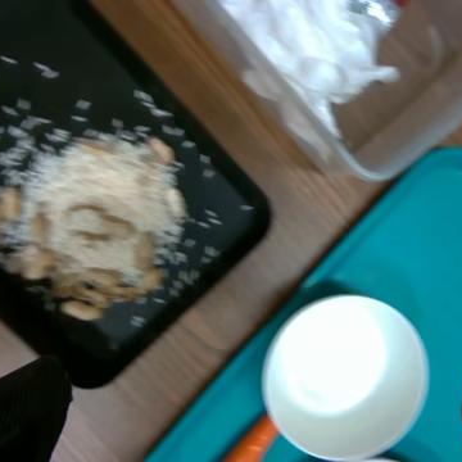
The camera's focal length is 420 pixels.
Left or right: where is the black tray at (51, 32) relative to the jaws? Left!
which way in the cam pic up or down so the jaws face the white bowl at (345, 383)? Move the hand down.
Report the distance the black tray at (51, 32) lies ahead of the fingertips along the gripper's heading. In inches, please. 10.5 inches ahead.
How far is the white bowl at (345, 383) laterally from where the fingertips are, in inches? Something like 2.5 inches right.
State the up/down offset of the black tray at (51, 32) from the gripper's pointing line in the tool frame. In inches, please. Approximately 2.8 inches up.
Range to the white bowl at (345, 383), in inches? Roughly 13.4 inches from the viewpoint.
